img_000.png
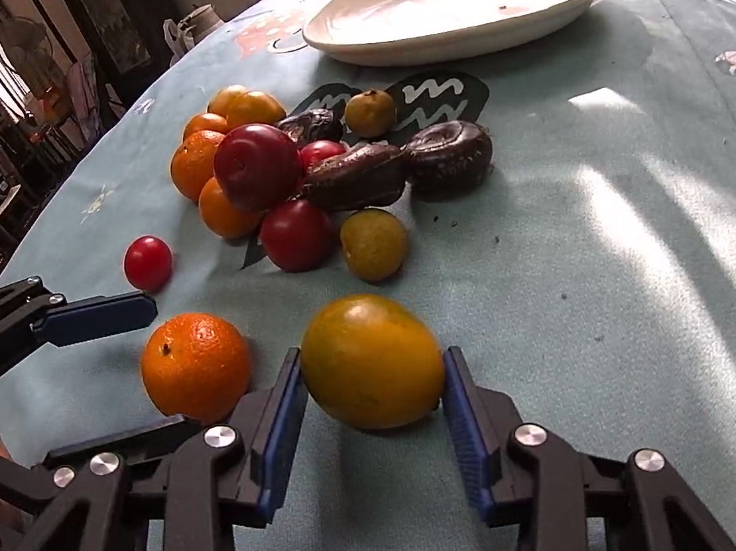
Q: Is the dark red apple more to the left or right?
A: left
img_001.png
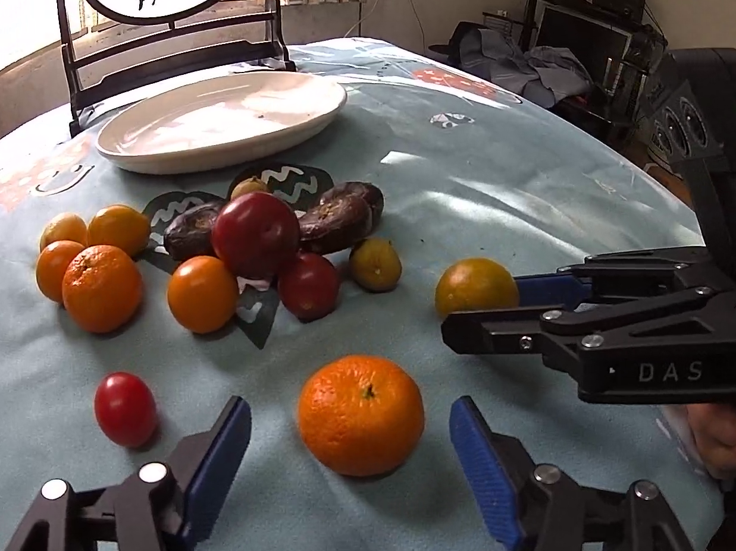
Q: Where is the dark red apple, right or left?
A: left
